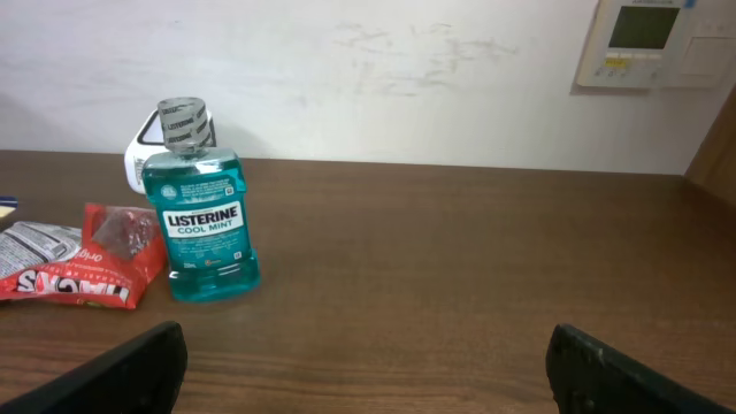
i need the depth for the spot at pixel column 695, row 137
Roughly 24.1 inches from the viewpoint.
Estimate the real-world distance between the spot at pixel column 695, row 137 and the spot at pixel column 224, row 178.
The distance is about 29.0 inches.
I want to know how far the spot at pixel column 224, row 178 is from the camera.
11.3 inches.
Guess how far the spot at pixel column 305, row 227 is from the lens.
Roughly 17.7 inches.
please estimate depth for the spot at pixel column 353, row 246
Around 16.6 inches.
